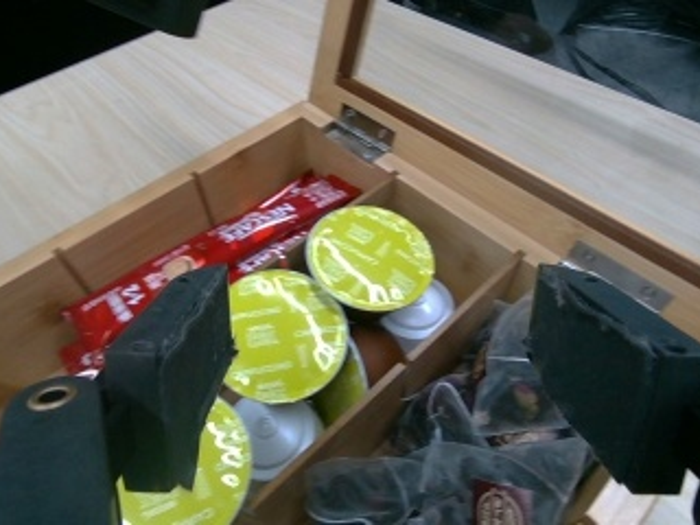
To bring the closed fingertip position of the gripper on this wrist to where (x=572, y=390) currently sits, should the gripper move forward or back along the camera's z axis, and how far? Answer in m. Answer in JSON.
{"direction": "back", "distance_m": 0.031}

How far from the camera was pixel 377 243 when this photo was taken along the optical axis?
201 millimetres

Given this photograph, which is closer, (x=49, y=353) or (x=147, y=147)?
(x=49, y=353)

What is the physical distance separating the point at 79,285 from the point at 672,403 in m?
0.228

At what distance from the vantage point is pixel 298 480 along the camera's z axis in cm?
15.2

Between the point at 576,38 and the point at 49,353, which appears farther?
the point at 576,38

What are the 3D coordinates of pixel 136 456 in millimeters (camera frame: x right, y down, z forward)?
(-31, 28, 67)

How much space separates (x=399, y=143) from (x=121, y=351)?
19.3cm

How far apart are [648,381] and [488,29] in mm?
1847

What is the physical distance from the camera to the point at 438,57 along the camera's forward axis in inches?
17.10

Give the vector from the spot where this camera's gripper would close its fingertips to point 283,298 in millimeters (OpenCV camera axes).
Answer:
(-32, 8, 74)

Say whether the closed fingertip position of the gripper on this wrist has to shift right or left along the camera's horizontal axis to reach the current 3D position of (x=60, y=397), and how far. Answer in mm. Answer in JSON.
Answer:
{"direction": "left", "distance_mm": 44}

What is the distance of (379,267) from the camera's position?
0.637 ft

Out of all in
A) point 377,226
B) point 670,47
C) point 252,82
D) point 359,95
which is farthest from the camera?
point 670,47

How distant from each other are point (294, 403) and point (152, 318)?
0.128 metres

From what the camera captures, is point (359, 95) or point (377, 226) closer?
point (377, 226)

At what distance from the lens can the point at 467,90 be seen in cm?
40.2

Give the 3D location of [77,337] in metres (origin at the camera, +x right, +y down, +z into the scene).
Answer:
(-0.136, 0.038, 0.233)

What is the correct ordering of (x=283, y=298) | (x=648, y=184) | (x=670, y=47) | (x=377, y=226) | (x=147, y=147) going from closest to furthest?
(x=283, y=298), (x=377, y=226), (x=648, y=184), (x=147, y=147), (x=670, y=47)

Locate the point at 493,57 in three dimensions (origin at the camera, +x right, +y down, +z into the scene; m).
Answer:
(0.130, -0.186, 0.434)

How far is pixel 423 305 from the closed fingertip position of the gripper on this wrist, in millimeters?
110

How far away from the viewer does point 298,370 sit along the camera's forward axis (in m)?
0.174

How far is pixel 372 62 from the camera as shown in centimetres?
43.3

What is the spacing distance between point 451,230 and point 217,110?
0.260 metres

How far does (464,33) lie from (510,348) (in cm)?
39.1

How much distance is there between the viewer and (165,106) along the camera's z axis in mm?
396

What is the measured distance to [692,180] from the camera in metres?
0.329
